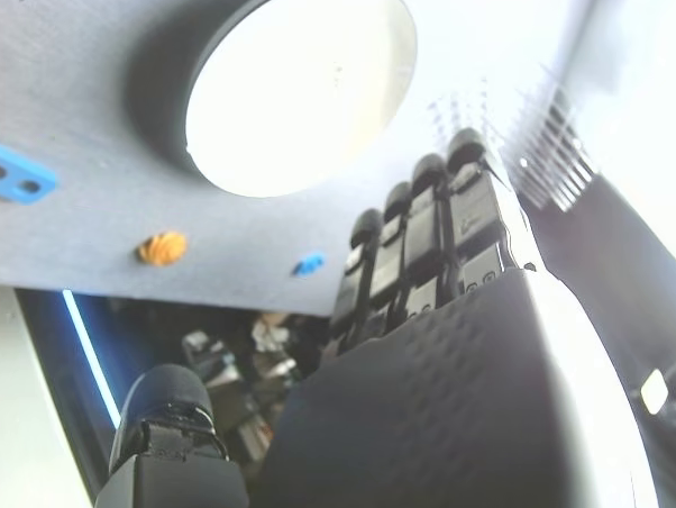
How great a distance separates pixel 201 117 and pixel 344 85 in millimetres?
128

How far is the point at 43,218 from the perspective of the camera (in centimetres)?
27.2

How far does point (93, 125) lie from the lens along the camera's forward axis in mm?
238

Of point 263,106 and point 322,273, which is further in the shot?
point 322,273

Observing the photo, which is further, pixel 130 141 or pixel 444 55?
pixel 444 55

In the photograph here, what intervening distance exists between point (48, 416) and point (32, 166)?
1.321 ft

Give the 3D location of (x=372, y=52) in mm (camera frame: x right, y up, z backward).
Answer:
(29, 164, -311)

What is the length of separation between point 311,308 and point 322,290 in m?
0.09

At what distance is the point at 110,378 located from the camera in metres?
0.57

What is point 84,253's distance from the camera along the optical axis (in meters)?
0.32

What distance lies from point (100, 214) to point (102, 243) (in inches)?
1.51

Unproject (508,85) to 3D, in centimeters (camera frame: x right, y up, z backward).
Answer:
(22.3, 22.0, -48.1)

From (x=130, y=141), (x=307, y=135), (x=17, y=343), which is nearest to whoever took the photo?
(x=130, y=141)

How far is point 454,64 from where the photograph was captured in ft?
1.26

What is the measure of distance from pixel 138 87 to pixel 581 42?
52.6 centimetres

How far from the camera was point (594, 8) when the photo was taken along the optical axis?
42.2cm

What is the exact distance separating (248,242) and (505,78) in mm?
377

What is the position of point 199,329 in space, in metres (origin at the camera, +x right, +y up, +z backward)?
(-0.592, -0.327, -1.622)

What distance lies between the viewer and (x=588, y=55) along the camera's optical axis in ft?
1.56

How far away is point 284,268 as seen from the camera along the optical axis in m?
0.58

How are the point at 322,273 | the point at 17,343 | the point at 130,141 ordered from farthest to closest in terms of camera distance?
the point at 322,273 > the point at 17,343 > the point at 130,141

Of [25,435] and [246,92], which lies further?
[25,435]

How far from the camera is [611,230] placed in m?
0.63
